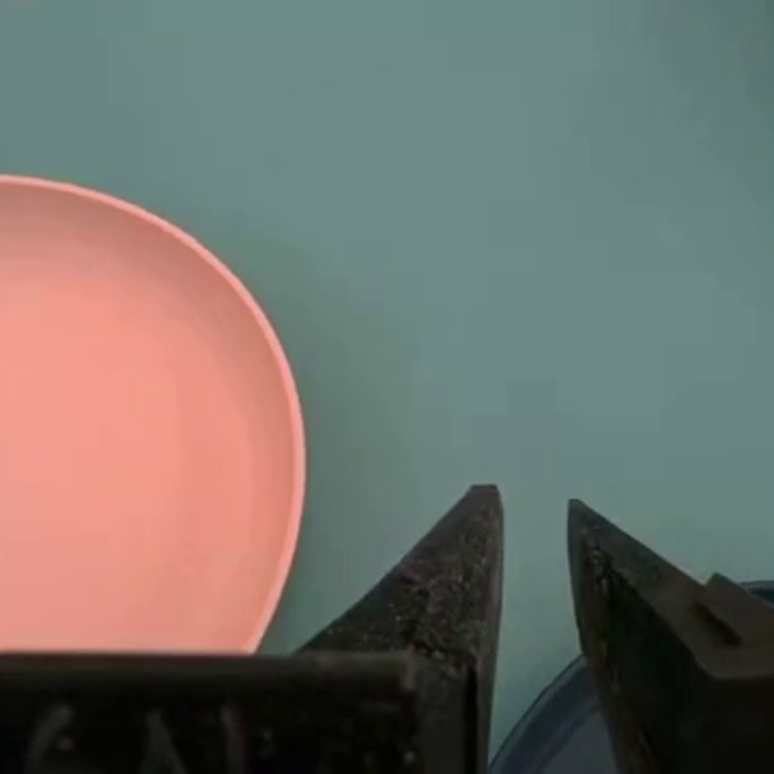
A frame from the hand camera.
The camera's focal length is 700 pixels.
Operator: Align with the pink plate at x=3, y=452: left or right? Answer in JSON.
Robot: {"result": "left"}
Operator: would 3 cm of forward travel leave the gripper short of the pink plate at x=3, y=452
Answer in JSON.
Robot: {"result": true}
